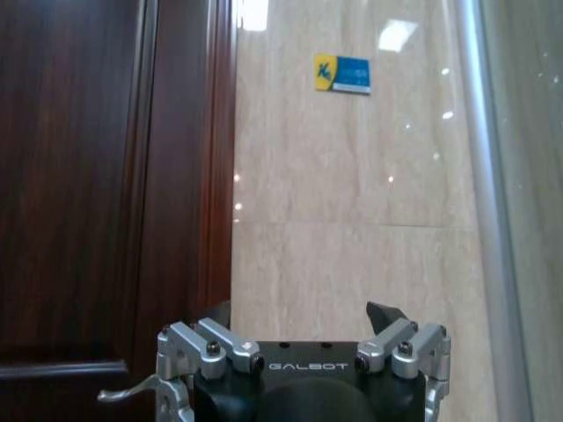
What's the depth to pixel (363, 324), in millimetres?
592 millimetres

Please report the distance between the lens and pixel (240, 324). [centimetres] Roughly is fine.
55 centimetres

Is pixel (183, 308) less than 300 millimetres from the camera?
No

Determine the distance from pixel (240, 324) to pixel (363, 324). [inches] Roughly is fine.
10 inches

